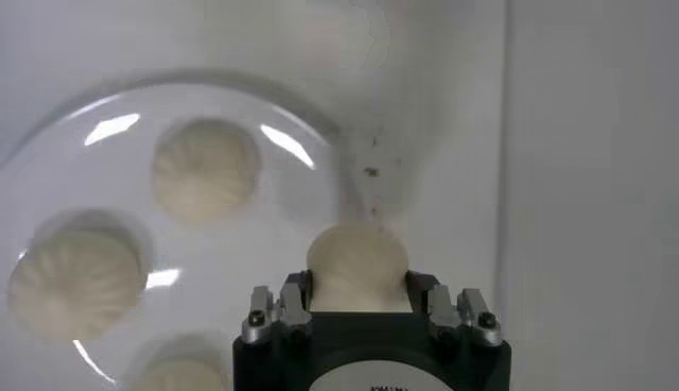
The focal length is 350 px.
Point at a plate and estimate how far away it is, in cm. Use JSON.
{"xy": [76, 174], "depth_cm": 29.2}
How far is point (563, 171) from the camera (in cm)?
45.2
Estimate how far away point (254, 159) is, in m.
0.34
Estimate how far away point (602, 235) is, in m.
0.44
